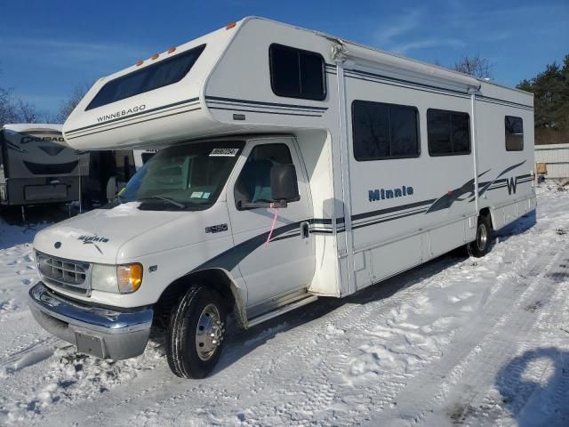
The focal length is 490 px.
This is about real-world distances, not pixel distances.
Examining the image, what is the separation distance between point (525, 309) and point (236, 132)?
3929 mm

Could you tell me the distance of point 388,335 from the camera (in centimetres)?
507

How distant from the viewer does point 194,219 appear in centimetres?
418

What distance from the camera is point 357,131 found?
5.67 metres

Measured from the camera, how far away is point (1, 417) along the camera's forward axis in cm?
376

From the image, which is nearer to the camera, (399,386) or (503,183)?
(399,386)

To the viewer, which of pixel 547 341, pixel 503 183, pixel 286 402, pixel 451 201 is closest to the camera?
pixel 286 402

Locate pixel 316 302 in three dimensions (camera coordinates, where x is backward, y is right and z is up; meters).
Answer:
(-6.36, 0.41, -1.14)

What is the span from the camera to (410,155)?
6555 millimetres

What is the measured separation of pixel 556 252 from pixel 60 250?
316 inches

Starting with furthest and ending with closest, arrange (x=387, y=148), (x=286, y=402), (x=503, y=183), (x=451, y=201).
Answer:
(x=503, y=183) > (x=451, y=201) > (x=387, y=148) > (x=286, y=402)

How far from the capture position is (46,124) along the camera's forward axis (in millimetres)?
14086

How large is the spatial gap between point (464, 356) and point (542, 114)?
4329 centimetres

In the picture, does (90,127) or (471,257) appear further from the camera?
(471,257)

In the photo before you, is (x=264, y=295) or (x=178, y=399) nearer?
(x=178, y=399)

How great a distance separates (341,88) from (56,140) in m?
11.0

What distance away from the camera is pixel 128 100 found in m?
4.81

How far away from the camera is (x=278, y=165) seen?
4.49 meters

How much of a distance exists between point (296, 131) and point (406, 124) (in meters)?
1.99

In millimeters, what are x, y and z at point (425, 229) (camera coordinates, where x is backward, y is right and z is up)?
(-6805, 1952, -228)

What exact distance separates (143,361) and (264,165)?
2230mm

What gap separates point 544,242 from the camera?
947 centimetres

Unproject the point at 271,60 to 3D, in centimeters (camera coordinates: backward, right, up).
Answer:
(-464, -12, 145)
